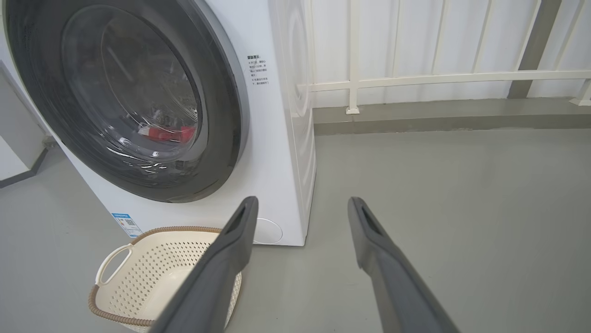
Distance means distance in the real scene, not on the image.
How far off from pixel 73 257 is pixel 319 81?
1.382m

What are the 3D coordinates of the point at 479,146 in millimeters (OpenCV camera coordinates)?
(844, -169, 1011)

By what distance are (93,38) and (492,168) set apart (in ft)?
4.234

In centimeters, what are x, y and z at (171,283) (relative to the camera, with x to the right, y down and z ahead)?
(-34.9, 28.2, 63.7)

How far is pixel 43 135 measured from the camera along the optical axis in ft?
4.994

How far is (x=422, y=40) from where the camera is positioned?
1113 mm

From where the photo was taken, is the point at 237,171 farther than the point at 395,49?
No

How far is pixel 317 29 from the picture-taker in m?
1.176

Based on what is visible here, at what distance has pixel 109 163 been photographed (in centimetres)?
53.2

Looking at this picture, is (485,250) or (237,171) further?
(485,250)

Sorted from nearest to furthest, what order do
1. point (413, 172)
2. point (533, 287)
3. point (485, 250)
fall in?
point (533, 287) → point (485, 250) → point (413, 172)

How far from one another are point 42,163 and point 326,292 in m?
2.120

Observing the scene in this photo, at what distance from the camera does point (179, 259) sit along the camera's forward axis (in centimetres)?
65.8

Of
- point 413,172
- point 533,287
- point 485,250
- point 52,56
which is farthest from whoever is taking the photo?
point 413,172

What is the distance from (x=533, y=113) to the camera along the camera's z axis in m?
1.061

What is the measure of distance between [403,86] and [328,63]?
0.467 metres

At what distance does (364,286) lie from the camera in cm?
56.4

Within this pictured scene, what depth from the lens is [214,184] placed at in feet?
1.611

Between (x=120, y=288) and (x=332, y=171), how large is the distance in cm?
80.6

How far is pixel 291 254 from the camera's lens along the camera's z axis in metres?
0.670

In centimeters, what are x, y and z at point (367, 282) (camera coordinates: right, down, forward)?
(18.4, 24.9, 57.2)

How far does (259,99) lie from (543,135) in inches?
54.32

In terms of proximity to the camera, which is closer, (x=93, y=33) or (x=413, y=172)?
(x=93, y=33)
